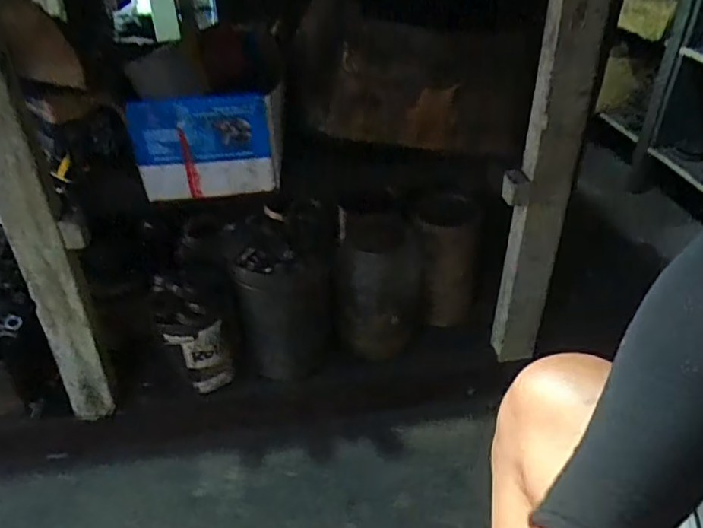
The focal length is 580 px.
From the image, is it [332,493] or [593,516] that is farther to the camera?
[332,493]

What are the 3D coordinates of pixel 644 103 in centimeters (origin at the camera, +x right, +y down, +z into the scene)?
(80.9, -44.1, 161.1)

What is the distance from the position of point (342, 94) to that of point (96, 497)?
737mm

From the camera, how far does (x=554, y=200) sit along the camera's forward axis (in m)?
0.87

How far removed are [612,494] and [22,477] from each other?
98.4 cm

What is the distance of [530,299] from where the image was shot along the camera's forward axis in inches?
38.39

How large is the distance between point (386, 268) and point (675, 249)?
0.84 meters

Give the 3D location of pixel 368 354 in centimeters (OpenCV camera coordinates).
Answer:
(3.0, 16.0, 103.8)

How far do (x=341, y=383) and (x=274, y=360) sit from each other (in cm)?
13.3

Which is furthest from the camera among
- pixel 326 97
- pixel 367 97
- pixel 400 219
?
pixel 400 219

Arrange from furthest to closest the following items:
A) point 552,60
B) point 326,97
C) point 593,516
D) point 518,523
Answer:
1. point 326,97
2. point 552,60
3. point 518,523
4. point 593,516

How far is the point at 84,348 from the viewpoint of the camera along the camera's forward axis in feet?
2.91

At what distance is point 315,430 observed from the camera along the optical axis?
3.520 feet

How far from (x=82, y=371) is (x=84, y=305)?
123 mm

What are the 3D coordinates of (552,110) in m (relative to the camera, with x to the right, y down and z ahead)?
(0.280, -0.213, 0.811)

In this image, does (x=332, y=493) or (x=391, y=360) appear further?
(x=391, y=360)

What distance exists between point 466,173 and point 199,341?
19.93 inches

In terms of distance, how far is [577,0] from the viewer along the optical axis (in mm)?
665

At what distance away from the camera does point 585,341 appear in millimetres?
1564

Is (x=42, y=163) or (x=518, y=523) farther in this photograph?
(x=42, y=163)

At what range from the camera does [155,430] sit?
1.00 metres

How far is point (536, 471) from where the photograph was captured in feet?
1.62

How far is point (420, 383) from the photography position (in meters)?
1.07
